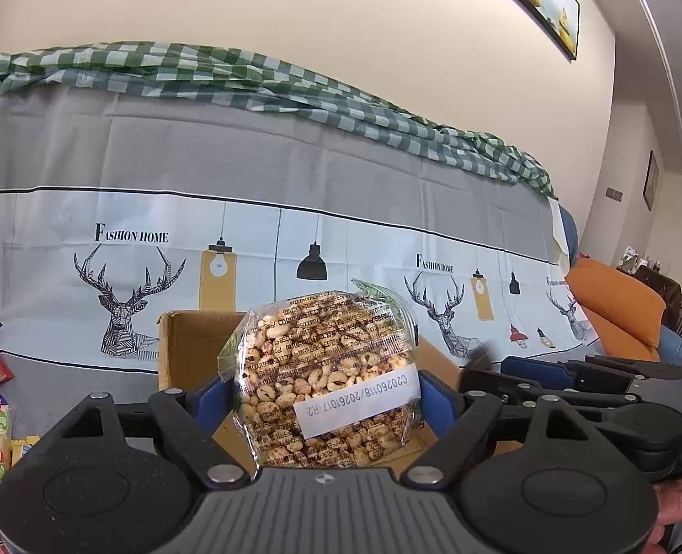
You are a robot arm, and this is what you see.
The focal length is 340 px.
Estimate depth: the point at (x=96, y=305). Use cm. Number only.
41.5
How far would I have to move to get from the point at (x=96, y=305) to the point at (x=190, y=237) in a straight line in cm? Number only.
18.8
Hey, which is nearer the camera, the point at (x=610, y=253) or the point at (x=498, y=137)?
point at (x=498, y=137)
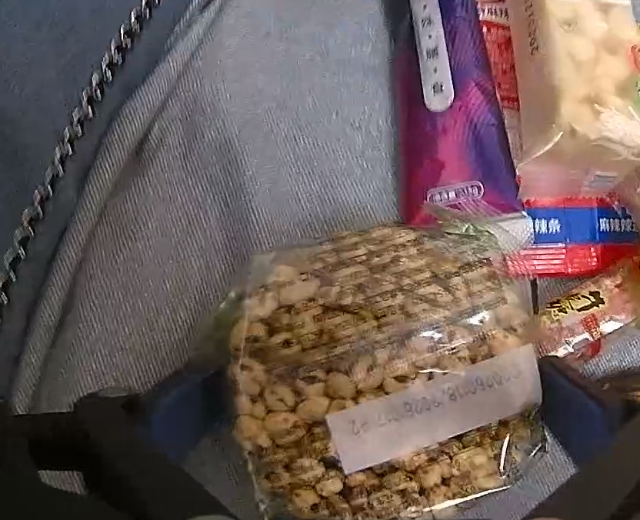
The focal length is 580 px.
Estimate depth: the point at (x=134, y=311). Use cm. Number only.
16.0
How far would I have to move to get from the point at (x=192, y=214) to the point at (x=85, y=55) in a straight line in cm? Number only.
5.8
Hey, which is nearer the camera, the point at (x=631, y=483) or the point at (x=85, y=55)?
point at (x=631, y=483)
